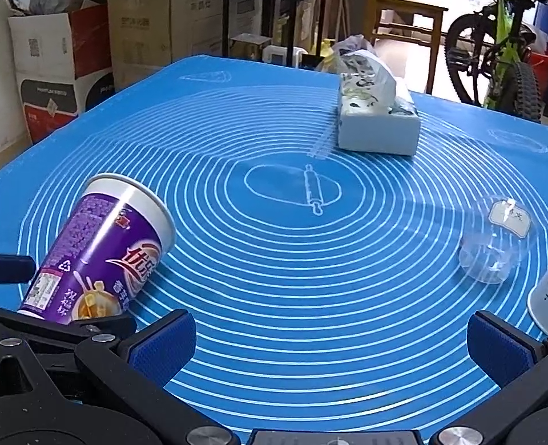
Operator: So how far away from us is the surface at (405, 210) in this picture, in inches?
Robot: Roughly 14.7 inches.
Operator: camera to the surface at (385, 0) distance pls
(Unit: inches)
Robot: Roughly 64.7 inches.
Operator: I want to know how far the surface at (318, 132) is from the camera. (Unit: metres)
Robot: Roughly 0.490 metres.
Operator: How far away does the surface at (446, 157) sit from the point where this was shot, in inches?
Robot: Roughly 17.9 inches.
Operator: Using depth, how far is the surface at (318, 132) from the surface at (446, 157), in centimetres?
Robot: Roughly 15.1 centimetres.
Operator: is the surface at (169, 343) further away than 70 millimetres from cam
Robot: Yes.
